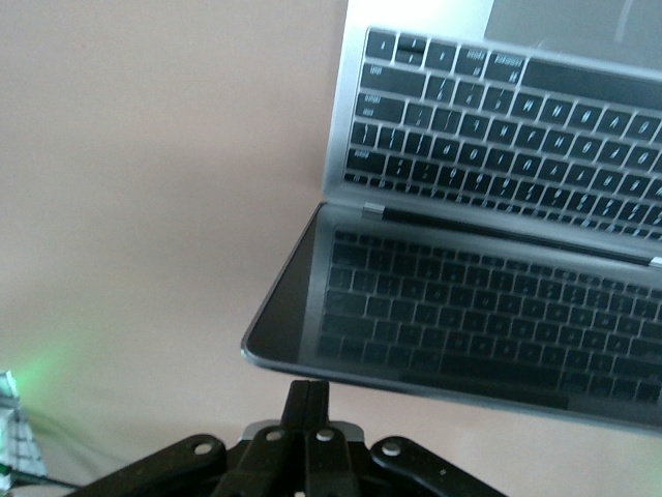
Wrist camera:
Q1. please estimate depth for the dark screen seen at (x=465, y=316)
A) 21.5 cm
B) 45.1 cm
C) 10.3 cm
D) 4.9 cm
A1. A

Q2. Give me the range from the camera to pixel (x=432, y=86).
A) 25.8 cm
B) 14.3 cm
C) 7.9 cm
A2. A

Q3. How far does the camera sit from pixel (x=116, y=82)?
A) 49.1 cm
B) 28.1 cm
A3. B

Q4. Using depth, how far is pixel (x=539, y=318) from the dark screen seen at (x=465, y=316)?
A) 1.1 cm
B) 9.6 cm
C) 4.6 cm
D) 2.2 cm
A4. C

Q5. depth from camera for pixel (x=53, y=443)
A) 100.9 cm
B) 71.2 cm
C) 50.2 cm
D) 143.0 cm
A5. C

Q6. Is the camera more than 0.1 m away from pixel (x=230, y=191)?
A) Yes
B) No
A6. A

